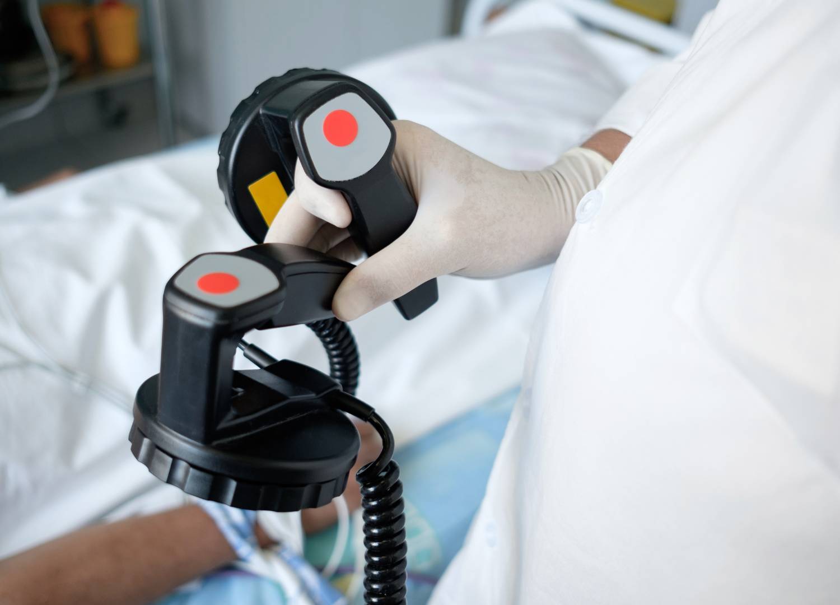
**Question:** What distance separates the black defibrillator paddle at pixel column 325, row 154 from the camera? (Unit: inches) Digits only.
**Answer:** 19.2

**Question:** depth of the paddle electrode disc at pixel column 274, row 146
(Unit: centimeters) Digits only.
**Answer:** 53.6

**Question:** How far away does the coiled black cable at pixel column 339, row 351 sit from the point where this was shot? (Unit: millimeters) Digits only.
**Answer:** 580

